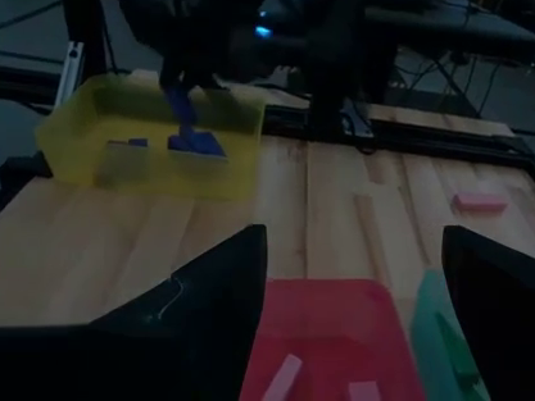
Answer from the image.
Query: tool tip to the pink block at pixel [284, 377], distance please
Result: about 26.2 cm
